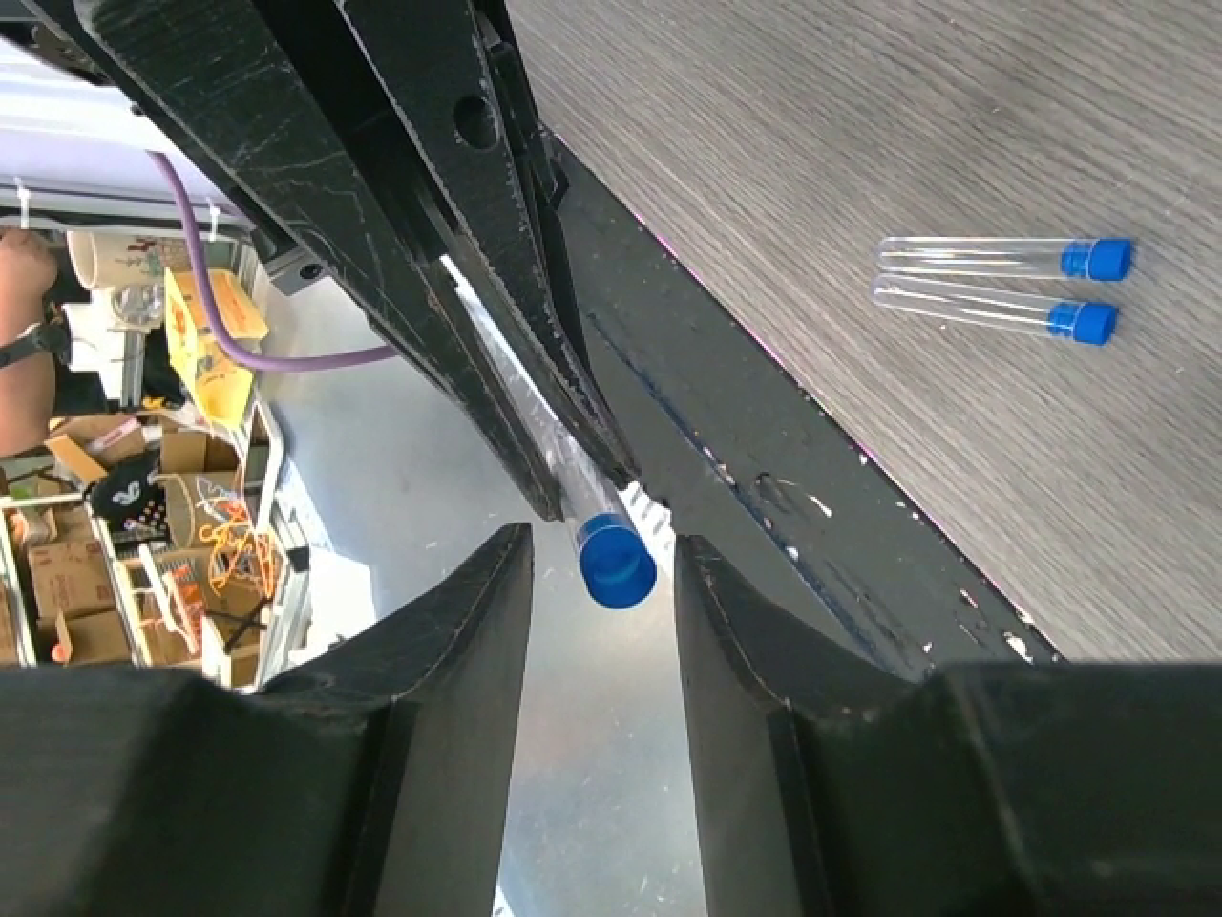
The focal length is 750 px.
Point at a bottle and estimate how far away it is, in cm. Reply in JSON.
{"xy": [1072, 319], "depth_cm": 23.9}
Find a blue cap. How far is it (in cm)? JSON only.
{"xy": [617, 564], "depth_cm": 13.2}
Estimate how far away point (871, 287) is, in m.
0.30
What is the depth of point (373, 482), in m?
0.65
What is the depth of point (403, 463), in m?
0.60
